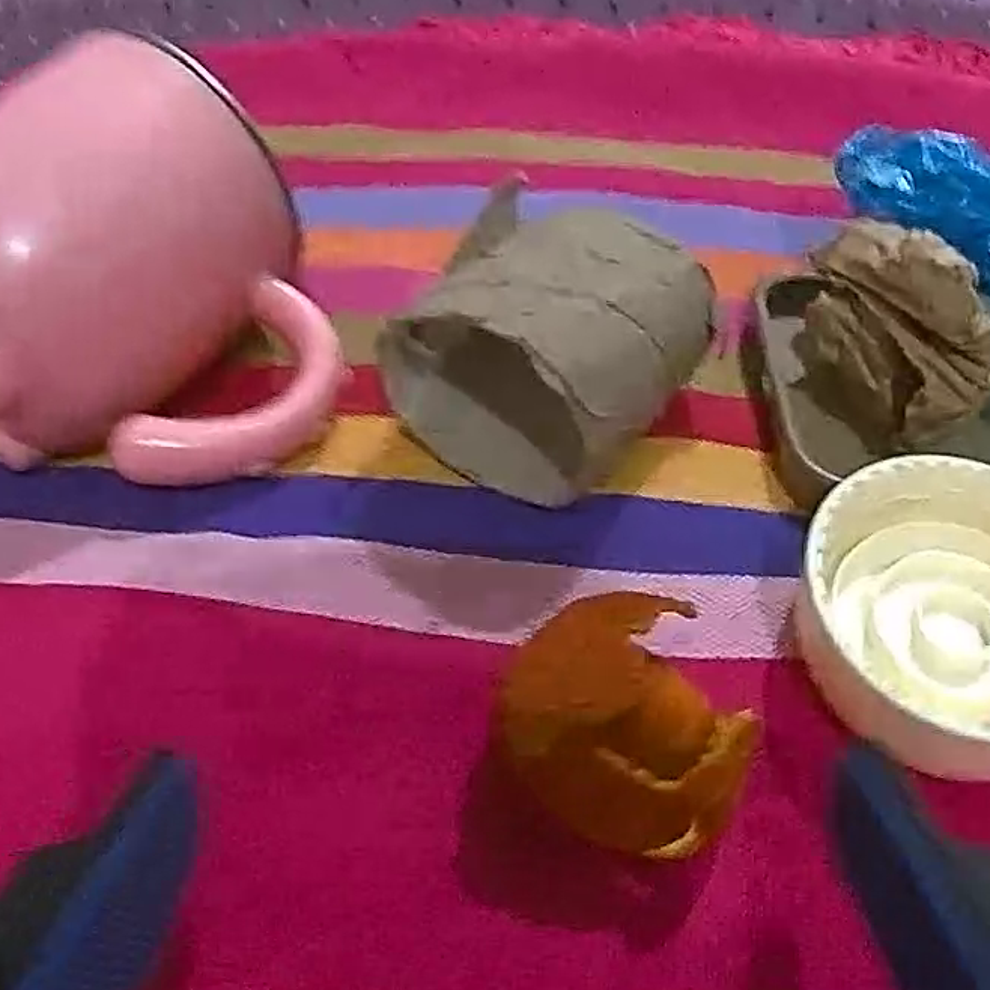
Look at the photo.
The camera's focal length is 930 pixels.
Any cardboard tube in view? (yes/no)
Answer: Yes
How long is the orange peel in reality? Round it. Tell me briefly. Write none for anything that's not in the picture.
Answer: around 4 centimeters
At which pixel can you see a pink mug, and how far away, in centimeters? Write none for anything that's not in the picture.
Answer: (91, 250), 15 centimeters
